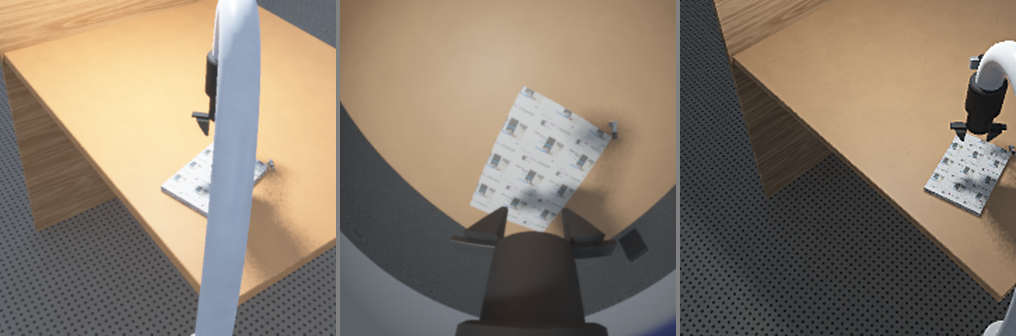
Q1. What's the length of the vector from point 649,260 to the bolt located at 614,130? (Unit: m)
A1. 2.791m

Q2. Tell which is farther away: point 473,259 or the bolt located at 614,130.
A2. point 473,259

Q3. From the camera's point of view, which is nearer: point 649,260 or point 571,12?
A3. point 571,12

Q4. Camera distance of the book located at 537,161? (Unit: m)
A4. 0.229m

Q5. How far from point 374,94 is the book located at 537,161? (Unit: m)
A5. 0.314m

Q6. Work out how far point 374,94 is from the camera's viewpoint. (Unit: m)
A6. 0.222m

Q7. How far is point 624,3 from me, looking through this camera? (Unit: m)
A7. 0.113m

